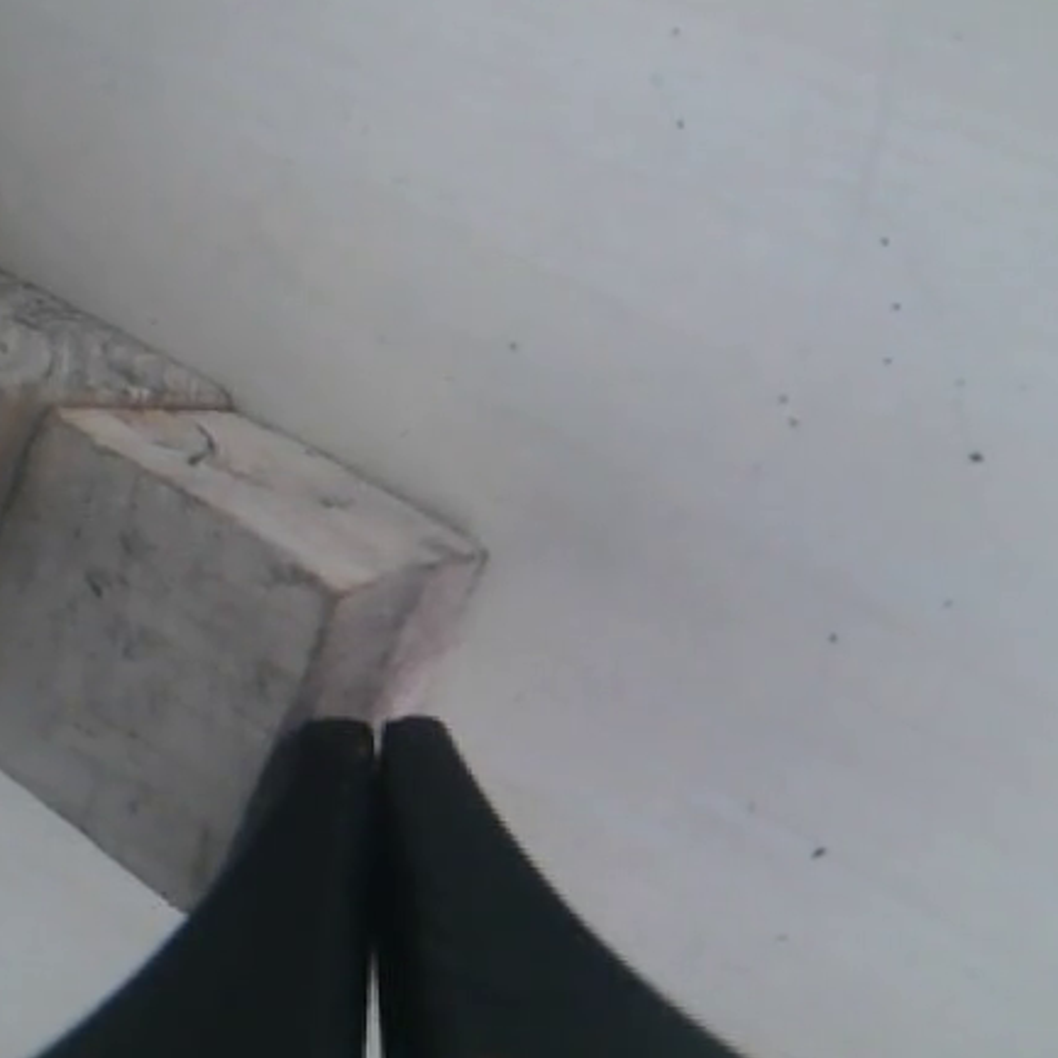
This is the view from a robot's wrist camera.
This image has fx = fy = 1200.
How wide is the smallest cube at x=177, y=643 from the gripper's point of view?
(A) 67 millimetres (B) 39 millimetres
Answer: B
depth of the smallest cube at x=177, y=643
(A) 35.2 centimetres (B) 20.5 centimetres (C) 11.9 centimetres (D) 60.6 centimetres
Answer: C
